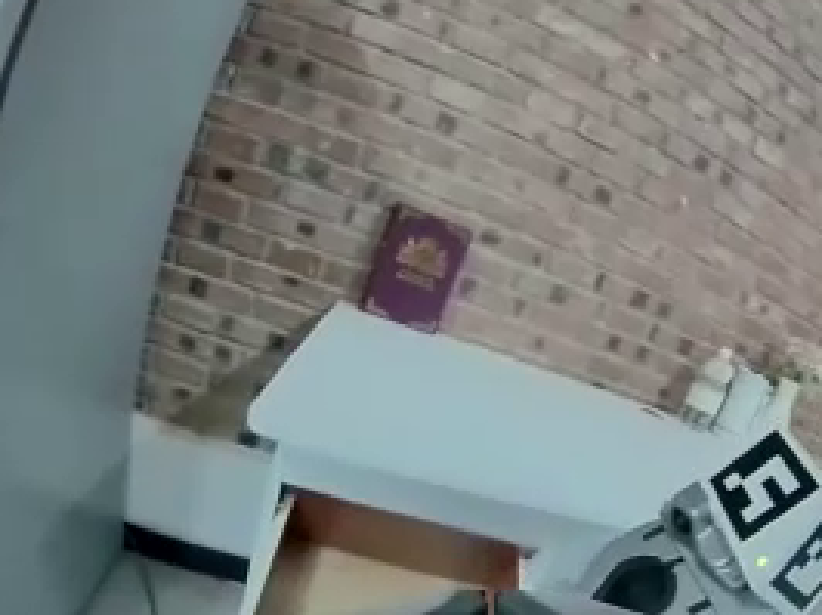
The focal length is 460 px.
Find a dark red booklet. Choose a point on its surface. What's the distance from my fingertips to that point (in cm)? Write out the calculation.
Where the fingertips would meet: pixel (511, 581), depth ~ 11.0 cm
Dark red booklet: pixel (415, 267), depth ~ 87.7 cm
Forward = object depth - fingertip depth = 87.7 - 11.0 = 76.7 cm
Right of the fingertips ~ -12.9 cm
Down from the fingertips ~ -24.4 cm
Straight-line distance = sqrt(forward**2 + right**2 + down**2) = sqrt(76.7**2 + (-12.9)**2 + (-24.4)**2) = 81.5 cm
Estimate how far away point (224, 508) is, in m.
0.973
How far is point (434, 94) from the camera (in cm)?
82.8
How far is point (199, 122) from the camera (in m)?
0.693
